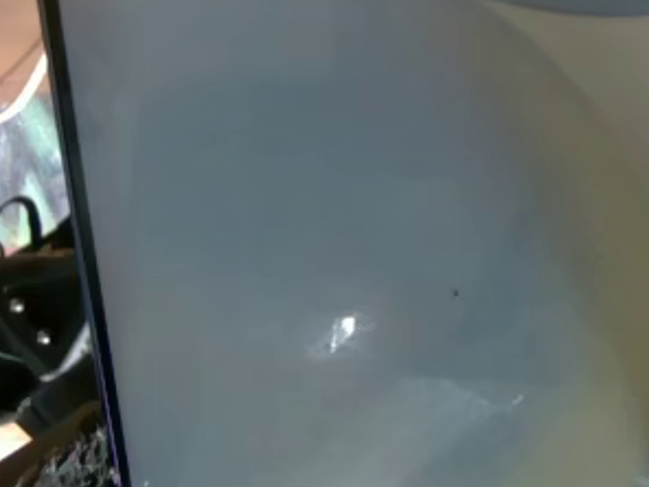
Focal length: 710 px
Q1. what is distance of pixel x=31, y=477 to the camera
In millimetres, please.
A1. About 77 millimeters.

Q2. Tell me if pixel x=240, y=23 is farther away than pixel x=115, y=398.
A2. No.

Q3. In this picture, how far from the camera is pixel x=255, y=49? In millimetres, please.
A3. About 68 millimeters.

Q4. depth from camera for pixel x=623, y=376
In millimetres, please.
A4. About 78 millimeters.

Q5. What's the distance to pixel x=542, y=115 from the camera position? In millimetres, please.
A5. About 67 millimeters.

